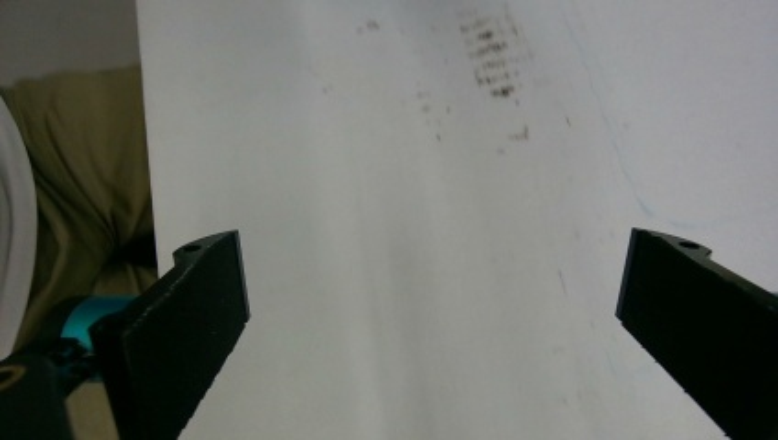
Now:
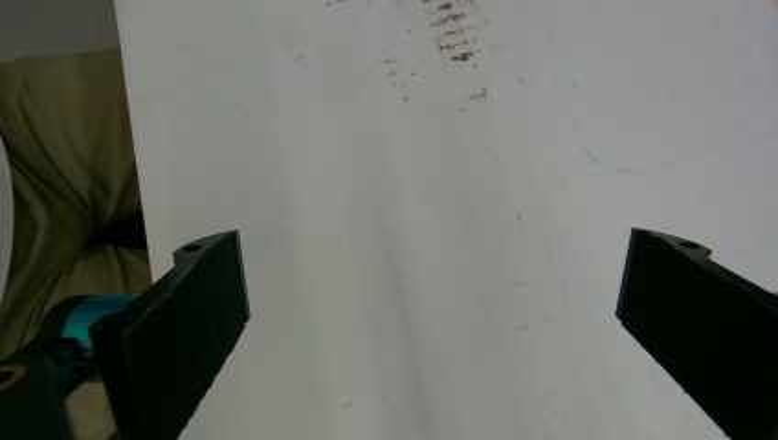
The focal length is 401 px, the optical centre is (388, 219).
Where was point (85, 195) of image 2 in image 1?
[106, 213]
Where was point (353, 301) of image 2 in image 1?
[374, 362]
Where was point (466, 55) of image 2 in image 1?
[507, 90]
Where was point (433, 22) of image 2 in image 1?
[472, 53]
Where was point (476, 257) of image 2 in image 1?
[510, 318]
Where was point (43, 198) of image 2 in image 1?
[65, 218]
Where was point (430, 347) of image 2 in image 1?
[456, 417]
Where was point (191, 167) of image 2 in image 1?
[209, 207]
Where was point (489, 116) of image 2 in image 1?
[530, 159]
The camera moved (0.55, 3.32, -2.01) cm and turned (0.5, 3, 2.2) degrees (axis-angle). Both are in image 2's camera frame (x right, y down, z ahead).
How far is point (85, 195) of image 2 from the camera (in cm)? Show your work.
In image 1: (106, 213)
Lens distortion: small
Corrected for the turn = (106, 213) rotated by (-0.5, -3, -2.2) degrees = (73, 228)
Disparity in y = 228 - 195 = 33 px
Pixels from centre = 228 - 219 = 9 px
Depth = (focal length · move down - pixels from centre · move ahead) / disparity = (401 · 3.32 - 9 · (-2.01)) / 33 = (1331.32 - (-18.09)) / 33 = 1349.41 / 33 = 40.9 cm
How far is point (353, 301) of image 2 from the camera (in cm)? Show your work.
In image 1: (374, 362)
Lens distortion: small
Corrected for the turn = (374, 362) rotated by (-0.5, -3, -2.2) degrees = (358, 367)
Disparity in y = 367 - 301 = 66 px
Pixels from centre = 367 - 219 = 148 px
Depth = (focal length · move down - pixels from centre · move ahead) / disparity = (401 · 3.32 - 148 · (-2.01)) / 66 = (1331.32 - (-297.48)) / 66 = 1628.8 / 66 = 24.7 cm
